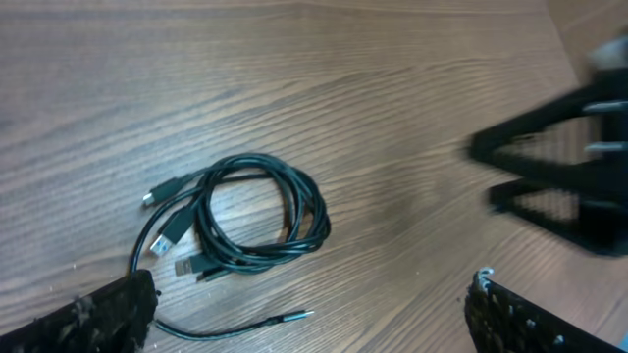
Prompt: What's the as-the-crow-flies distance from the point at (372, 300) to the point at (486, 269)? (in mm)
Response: 196 millimeters.

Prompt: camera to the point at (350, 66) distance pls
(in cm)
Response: 41.1 centimeters.

